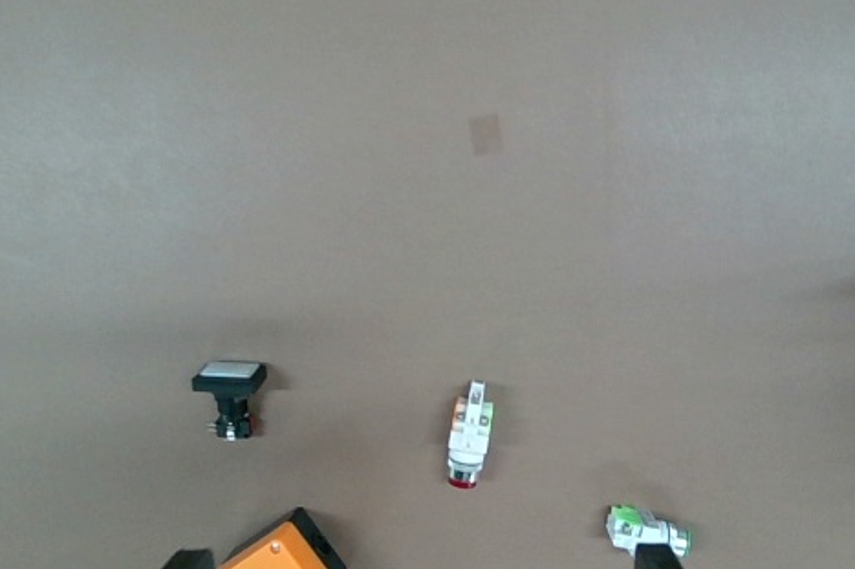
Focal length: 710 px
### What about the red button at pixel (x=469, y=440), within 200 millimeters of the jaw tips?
no

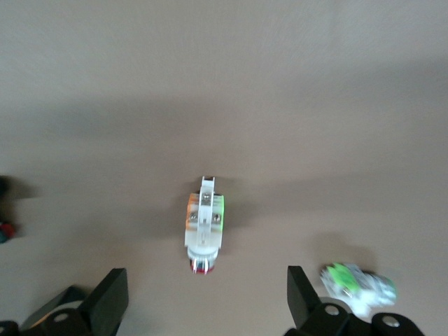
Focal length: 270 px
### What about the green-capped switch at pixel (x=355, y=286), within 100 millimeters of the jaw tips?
no

